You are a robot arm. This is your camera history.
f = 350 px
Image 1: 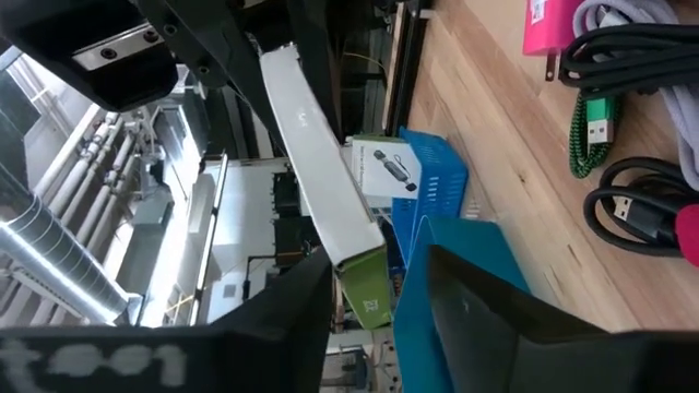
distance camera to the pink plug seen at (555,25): 8 inches
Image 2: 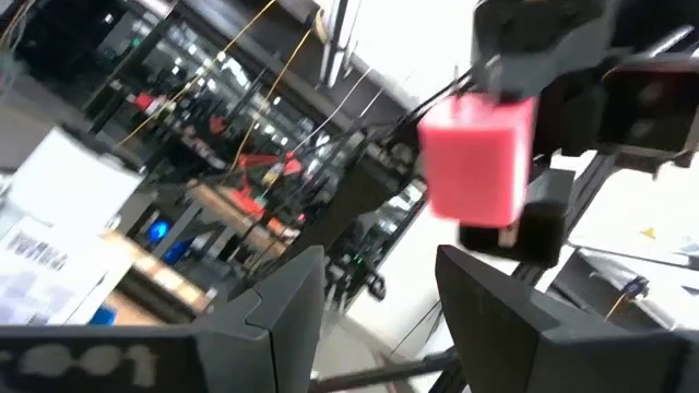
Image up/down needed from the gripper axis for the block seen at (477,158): up
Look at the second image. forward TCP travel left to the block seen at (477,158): 1 inch
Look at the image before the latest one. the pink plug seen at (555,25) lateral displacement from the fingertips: 4 inches right
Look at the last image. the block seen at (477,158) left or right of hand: right
